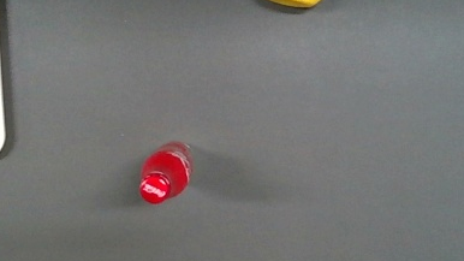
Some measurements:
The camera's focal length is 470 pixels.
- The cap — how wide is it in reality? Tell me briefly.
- The width across the cap works out to 2.8cm.
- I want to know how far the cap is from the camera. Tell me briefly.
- From the viewpoint of this photo, the cap is 43.4cm away.
